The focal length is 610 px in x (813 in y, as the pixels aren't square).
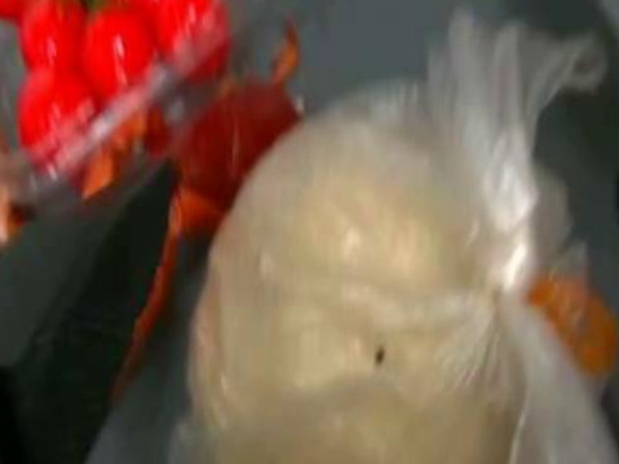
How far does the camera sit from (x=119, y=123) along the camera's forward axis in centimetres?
21.1

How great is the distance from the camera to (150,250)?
0.117 metres

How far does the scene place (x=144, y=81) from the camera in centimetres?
22.0

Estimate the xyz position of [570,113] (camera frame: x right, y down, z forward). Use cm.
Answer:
(8.7, -3.0, 19.3)

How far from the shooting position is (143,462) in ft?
0.590

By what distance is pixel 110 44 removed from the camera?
224 mm

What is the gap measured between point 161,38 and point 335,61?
0.068 metres

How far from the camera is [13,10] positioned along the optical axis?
0.269 metres

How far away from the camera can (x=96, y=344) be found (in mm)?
97

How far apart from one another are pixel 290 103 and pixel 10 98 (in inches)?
4.71

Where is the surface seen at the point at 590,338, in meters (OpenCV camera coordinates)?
(0.071, 0.020, 0.150)

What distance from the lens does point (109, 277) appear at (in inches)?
3.98

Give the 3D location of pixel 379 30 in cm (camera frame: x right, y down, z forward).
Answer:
(2.9, -6.2, 24.0)

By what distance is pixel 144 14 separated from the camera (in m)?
0.237

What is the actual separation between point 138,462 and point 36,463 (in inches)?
4.02
